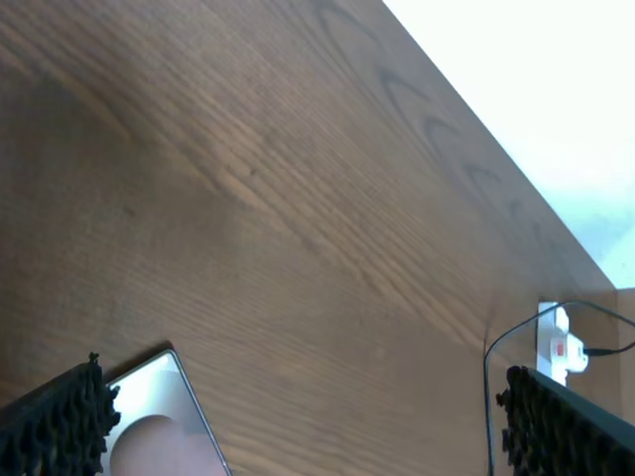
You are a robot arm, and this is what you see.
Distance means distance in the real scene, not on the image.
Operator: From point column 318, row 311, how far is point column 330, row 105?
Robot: 21 cm.
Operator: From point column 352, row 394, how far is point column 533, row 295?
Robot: 45 cm.
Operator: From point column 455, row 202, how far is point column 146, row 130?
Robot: 41 cm.
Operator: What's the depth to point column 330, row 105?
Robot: 43 cm.
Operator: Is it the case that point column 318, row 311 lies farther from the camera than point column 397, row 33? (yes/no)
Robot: No.
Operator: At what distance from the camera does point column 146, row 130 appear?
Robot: 30 cm.
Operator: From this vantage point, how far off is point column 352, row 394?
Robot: 39 cm.
